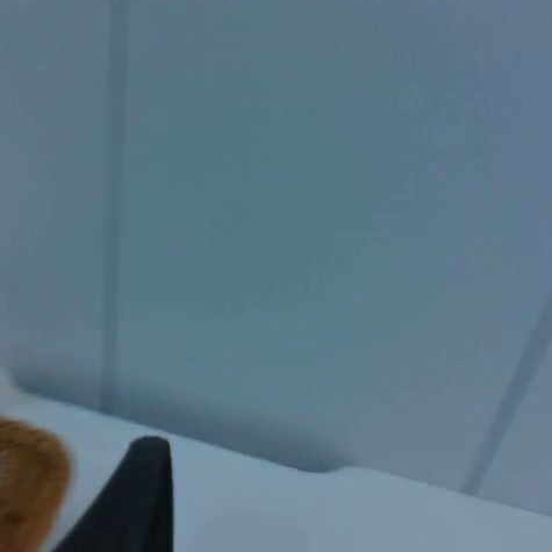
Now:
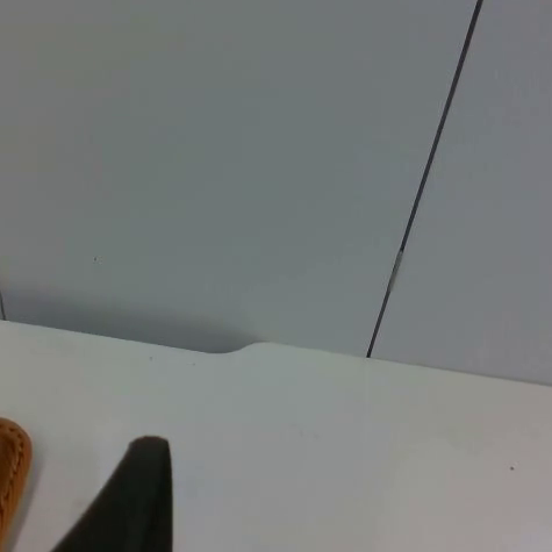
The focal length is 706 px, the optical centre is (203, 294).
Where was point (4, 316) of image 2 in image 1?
[107, 410]
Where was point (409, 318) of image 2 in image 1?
[521, 458]
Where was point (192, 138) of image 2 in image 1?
[313, 260]
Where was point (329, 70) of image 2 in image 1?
[455, 208]
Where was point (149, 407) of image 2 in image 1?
[244, 519]
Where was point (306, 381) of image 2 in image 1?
[407, 512]
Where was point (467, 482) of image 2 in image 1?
out of view
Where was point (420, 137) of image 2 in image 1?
[544, 278]
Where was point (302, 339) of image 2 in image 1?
[404, 467]
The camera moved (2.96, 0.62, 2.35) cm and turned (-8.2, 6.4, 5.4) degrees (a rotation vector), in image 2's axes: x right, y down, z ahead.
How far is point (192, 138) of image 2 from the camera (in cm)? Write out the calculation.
Match in image 1: (313, 260)
Lens distortion: small
Corrected for the turn = (313, 260) rotated by (8.2, -6.4, -5.4) degrees = (226, 152)
Shift in x = 226 - 192 = 34 px
Pixels from centre = 226 - 203 = 23 px
Depth = (focal length · move right - pixels from centre · move ahead) / shift = (706 · 2.96 - 23 · 2.35) / 34 = (2089.76 - 54.05) / 34 = 2035.71 / 34 = 59.9 cm
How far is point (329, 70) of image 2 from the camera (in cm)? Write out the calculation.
Match in image 1: (455, 208)
Lens distortion: small
Corrected for the turn = (455, 208) rotated by (8.2, -6.4, -5.4) degrees = (361, 88)
Shift in x = 361 - 329 = 32 px
Pixels from centre = 361 - 203 = 158 px
Depth = (focal length · move right - pixels from centre · move ahead) / shift = (706 · 2.96 - 158 · 2.35) / 32 = (2089.76 - 371.3) / 32 = 1718.46 / 32 = 53.7 cm
